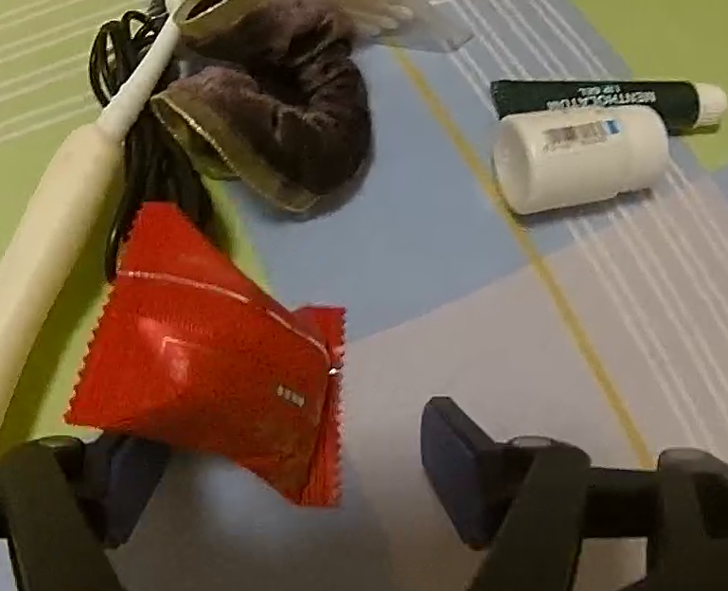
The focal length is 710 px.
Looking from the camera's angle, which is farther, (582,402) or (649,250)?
(649,250)

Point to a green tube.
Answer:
(599, 99)

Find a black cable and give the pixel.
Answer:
(148, 164)

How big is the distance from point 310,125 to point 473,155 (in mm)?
57

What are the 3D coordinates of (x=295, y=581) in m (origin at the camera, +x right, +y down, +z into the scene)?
(-0.015, 0.067, 0.156)

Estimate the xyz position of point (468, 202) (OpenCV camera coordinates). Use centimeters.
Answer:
(3.0, -2.7, 20.1)

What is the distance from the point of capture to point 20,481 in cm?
8.5

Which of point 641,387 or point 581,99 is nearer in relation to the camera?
point 641,387

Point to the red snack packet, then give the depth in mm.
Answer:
[211,369], 126 mm

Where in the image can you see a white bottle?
(580,161)

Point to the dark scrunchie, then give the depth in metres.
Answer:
(296,109), 0.179 metres

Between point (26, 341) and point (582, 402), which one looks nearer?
point (26, 341)

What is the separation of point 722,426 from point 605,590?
60mm

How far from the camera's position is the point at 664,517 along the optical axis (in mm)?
77

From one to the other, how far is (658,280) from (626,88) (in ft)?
0.204

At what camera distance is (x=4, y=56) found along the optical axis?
0.207m

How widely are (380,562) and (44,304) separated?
10.1 centimetres

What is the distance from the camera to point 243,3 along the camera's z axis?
0.537 ft

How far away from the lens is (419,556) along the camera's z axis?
0.161m

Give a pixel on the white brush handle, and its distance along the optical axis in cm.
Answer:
(41, 260), 15.7 cm

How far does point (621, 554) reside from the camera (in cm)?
16.0

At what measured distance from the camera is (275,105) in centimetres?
17.1

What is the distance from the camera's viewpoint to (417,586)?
0.158 meters
